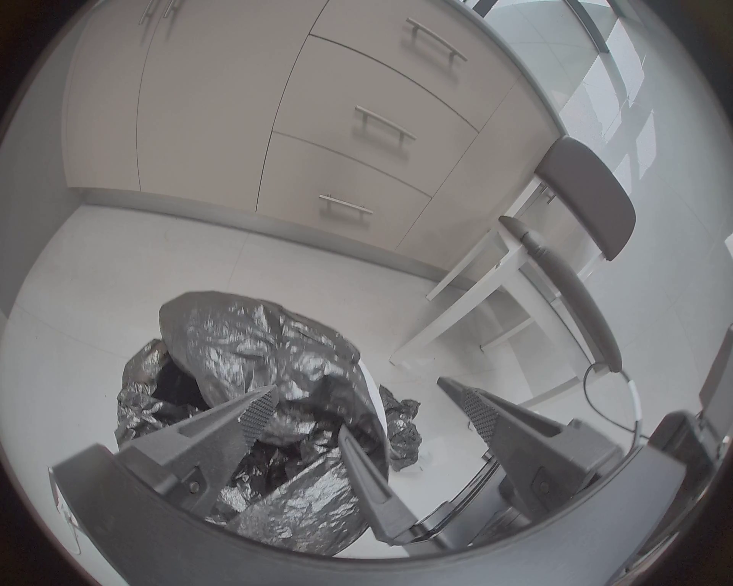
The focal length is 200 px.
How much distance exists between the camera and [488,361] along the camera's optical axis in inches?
29.45

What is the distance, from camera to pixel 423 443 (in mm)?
413

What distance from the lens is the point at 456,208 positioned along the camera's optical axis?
22.23 inches

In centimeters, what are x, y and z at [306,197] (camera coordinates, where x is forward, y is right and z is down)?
(48.0, -15.8, -25.4)

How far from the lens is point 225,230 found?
534 mm

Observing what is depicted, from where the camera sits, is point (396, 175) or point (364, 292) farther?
point (364, 292)

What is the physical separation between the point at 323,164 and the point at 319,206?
11.7cm

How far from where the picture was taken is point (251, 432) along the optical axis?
6.4 cm

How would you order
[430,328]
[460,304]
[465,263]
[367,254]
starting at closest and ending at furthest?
1. [460,304]
2. [430,328]
3. [465,263]
4. [367,254]

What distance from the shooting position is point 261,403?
7.4 centimetres

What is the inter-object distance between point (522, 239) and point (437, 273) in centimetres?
65.2

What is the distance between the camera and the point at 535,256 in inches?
9.35

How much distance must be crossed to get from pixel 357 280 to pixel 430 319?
31.6cm

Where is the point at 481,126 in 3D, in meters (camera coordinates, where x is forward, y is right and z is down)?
(0.361, 0.291, -0.425)

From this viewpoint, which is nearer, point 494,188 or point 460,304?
point 460,304

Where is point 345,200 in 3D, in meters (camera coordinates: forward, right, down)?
(0.506, -0.058, -0.253)

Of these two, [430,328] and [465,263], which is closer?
[430,328]

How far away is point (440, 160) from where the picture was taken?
43.8 cm

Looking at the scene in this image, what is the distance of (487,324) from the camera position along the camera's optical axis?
0.939m

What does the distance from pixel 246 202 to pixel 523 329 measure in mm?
1338

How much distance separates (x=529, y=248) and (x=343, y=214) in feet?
1.507

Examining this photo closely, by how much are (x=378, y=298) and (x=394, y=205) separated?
30.3 cm

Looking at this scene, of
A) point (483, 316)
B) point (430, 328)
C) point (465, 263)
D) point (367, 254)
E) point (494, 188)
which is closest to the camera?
point (430, 328)
